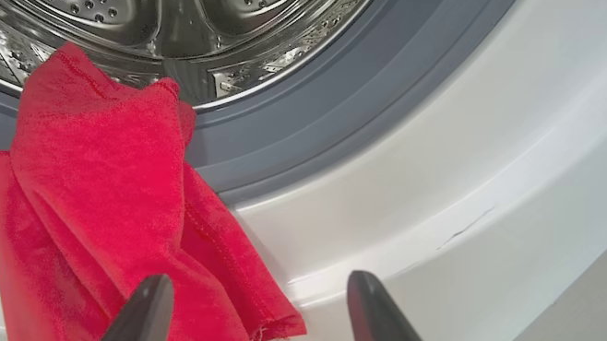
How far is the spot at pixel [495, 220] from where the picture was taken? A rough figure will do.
It's 0.24 metres away.

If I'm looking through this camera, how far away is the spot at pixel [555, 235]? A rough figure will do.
About 0.25 metres from the camera.

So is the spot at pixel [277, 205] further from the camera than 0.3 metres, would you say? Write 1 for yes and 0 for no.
0

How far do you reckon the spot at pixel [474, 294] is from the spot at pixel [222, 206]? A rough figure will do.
That's roughly 0.17 metres.

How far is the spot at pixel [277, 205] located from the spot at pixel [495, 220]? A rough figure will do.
About 0.11 metres.

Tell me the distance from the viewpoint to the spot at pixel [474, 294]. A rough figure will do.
The camera is 0.28 metres from the spot at pixel [474, 294].

